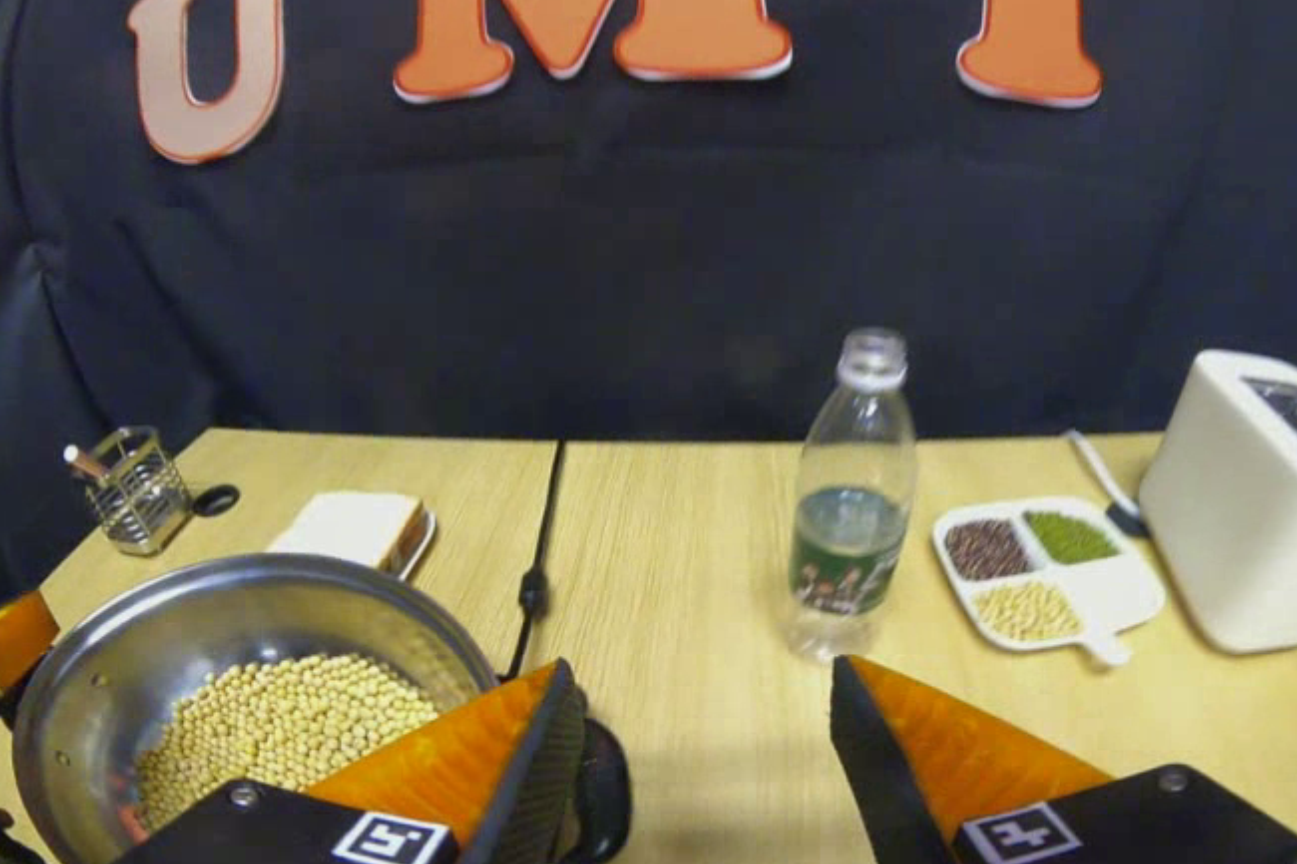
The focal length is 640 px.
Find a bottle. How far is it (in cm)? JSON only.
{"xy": [857, 455], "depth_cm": 29.0}
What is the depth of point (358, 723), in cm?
24.4
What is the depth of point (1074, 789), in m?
0.069
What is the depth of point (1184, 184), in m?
0.476
